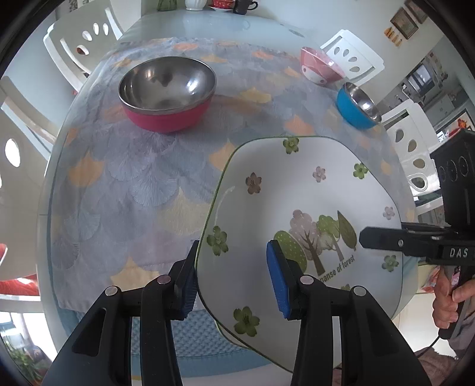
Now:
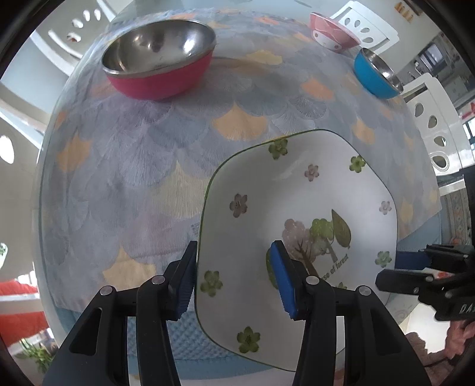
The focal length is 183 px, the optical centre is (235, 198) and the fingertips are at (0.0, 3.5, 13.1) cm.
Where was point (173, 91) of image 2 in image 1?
[177, 128]
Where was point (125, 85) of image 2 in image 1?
[138, 119]
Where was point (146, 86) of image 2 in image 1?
[156, 122]
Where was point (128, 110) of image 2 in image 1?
[137, 138]
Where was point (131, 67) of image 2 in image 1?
[142, 99]
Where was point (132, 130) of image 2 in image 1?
[142, 158]
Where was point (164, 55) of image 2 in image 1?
[170, 89]
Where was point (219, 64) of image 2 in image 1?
[216, 102]
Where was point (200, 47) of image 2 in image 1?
[203, 89]
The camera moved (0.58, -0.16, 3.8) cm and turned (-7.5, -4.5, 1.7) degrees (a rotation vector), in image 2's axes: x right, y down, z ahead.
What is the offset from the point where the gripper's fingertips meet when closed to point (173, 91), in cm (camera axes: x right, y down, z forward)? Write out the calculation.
In image 1: (177, 128)
Lens distortion: too large to triangulate
Estimated depth ~ 14.3 cm
Right of the camera ~ -5.8 cm
Down from the camera ~ -10.0 cm
Offset = (right, down, depth) - fingertips = (-5.8, -10.0, 14.3) - (0.0, 3.5, 13.1) = (-5.8, -13.5, 1.2) cm
If I closed now, would that point be between the fingertips? no
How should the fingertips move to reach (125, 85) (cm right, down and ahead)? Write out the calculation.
In image 1: (138, 119)
Lens distortion: too large to triangulate
Estimated depth ~ 11.3 cm
Right of the camera ~ -9.5 cm
Down from the camera ~ -9.6 cm
Offset = (right, down, depth) - fingertips = (-9.5, -9.6, 11.3) - (0.0, 3.5, 13.1) = (-9.5, -13.1, -1.8) cm
If I closed now, would that point be between the fingertips? no
